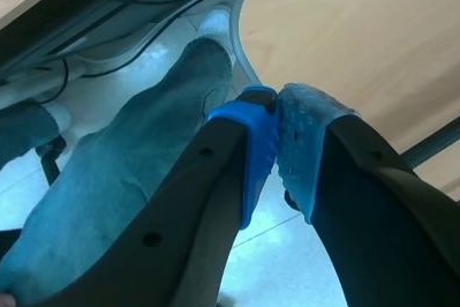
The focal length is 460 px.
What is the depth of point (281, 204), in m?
1.18
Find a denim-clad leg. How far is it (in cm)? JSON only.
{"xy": [115, 167], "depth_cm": 66.0}
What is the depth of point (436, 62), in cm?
34.2
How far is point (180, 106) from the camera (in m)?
0.78
